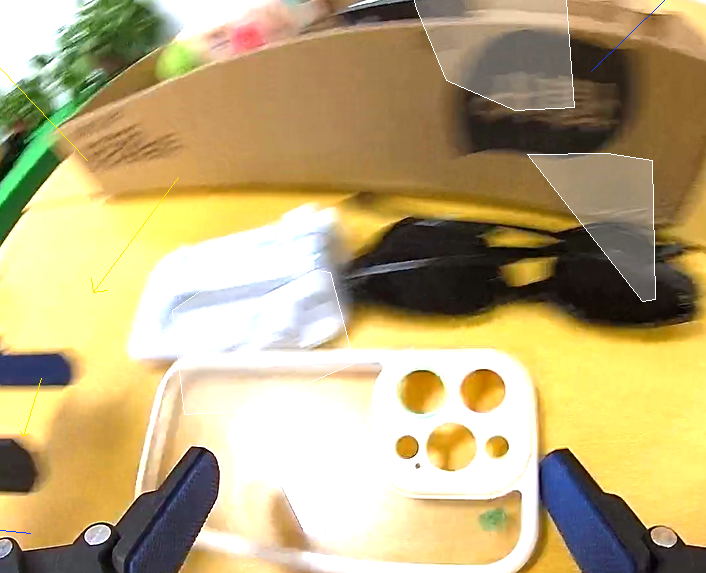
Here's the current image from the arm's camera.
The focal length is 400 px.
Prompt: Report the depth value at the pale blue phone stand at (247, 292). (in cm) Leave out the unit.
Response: 15.0

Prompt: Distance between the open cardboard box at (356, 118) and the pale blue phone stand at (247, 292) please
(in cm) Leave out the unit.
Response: 8.2

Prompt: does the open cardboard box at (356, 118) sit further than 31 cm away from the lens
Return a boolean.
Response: False

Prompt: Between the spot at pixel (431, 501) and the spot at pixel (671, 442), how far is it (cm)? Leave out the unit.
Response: 8.2

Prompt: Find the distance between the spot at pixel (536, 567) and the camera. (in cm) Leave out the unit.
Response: 8.3

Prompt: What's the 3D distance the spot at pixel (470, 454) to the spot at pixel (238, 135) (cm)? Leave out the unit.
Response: 17.6

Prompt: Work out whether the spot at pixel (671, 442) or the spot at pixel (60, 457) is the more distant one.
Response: spot at pixel (60, 457)

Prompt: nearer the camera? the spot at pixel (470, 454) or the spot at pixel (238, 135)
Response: spot at pixel (470, 454)

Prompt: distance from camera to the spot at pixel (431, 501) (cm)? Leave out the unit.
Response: 10.6

